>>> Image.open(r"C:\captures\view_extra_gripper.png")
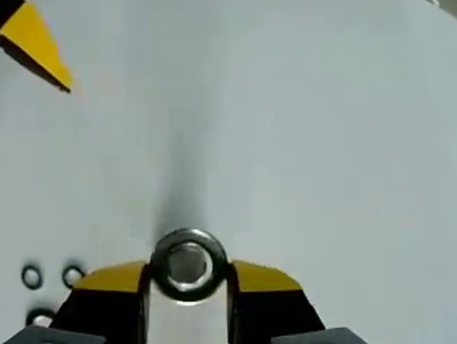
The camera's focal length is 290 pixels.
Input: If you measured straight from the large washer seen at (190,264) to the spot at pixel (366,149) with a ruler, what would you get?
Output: About 7.7 inches.
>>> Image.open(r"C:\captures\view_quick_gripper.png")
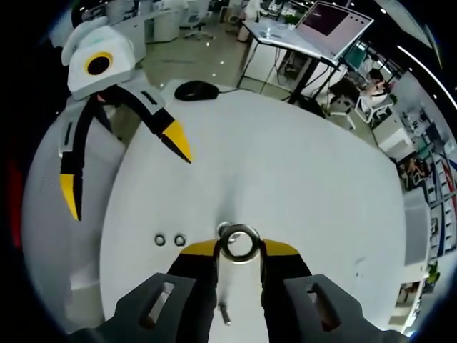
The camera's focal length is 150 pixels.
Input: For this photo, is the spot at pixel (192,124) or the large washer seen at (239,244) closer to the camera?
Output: The large washer seen at (239,244).
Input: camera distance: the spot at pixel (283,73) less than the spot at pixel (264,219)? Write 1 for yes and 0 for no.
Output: 0
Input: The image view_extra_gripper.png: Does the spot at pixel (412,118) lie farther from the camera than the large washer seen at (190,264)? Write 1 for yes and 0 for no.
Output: 1
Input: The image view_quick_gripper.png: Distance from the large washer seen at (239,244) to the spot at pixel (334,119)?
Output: About 79.6 inches.
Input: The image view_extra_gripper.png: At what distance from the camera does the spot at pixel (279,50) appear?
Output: About 9.8 inches.
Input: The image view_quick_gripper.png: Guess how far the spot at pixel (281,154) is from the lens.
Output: About 12.5 inches.
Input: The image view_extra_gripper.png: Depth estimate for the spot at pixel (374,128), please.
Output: About 9.9 inches.
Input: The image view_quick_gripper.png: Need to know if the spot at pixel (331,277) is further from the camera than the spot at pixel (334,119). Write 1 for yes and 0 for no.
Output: 0
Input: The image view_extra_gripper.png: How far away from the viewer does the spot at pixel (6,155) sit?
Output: About 7.1 inches.
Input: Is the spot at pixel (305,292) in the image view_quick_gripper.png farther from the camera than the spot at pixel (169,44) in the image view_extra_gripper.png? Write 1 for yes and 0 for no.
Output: 0
